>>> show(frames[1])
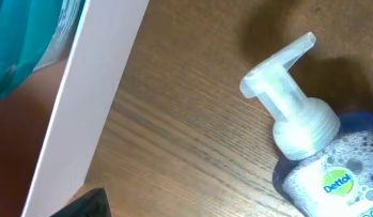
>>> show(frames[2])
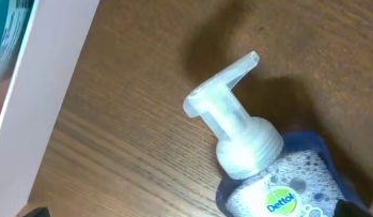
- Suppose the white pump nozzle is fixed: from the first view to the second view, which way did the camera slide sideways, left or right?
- right
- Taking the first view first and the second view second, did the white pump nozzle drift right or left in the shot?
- left
